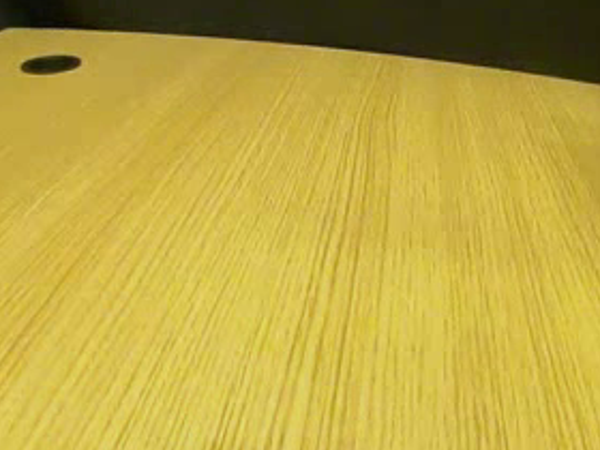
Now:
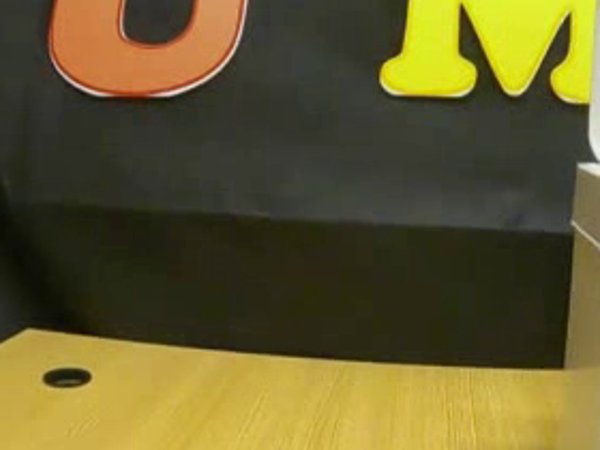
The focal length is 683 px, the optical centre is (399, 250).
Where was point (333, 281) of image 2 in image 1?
out of view
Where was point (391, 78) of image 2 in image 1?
out of view
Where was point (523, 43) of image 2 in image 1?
out of view
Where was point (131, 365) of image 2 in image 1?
[131, 50]
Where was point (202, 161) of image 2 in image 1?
out of view
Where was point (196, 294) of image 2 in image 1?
out of view
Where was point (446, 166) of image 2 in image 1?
out of view
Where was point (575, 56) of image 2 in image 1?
out of view
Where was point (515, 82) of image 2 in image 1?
out of view
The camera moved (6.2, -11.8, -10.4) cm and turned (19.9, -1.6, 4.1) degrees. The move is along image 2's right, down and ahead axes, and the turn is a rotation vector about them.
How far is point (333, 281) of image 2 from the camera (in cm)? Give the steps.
Match in image 1: out of view, so can't triangulate
Depth: about 77.4 cm
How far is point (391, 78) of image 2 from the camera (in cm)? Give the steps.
Match in image 1: out of view, so can't triangulate
Depth: about 77.4 cm
